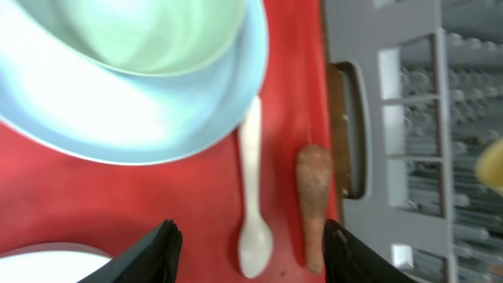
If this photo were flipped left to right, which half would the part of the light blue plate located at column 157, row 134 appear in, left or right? right
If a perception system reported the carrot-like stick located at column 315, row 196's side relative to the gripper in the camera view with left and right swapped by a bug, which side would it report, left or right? left
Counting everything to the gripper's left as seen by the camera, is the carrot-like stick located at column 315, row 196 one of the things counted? no
